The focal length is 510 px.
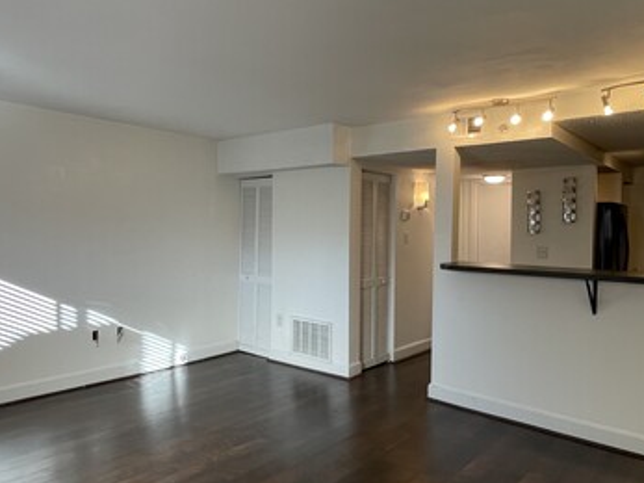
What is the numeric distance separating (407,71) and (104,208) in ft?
10.5

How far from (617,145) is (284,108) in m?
2.85

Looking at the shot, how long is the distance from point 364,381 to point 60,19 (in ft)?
12.4

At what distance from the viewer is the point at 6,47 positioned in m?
2.91

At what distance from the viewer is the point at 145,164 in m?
5.16

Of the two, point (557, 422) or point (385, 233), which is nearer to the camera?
point (557, 422)

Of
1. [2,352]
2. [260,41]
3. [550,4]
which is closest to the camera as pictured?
[550,4]

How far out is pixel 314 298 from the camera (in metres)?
5.23

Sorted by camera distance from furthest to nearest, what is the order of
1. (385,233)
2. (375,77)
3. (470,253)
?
(470,253), (385,233), (375,77)

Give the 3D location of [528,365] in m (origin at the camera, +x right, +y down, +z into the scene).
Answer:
(1.56, 0.93, 3.76)

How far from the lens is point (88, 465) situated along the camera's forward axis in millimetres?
3180

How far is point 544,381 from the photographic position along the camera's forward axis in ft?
12.1

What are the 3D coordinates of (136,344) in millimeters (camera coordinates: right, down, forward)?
(-1814, 1017, 5144)

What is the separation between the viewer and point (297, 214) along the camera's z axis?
5351 millimetres

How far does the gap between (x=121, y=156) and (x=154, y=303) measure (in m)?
1.49

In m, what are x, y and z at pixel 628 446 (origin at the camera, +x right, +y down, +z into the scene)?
(2.01, 1.34, 3.24)

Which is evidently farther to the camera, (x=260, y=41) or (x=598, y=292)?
(x=598, y=292)

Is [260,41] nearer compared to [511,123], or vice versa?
[260,41]

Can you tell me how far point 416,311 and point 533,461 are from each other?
112 inches

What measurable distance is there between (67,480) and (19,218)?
90.4 inches

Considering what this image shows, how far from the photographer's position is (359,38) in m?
2.59

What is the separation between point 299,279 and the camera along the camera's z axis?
5368 millimetres

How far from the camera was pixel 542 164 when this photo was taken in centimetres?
494
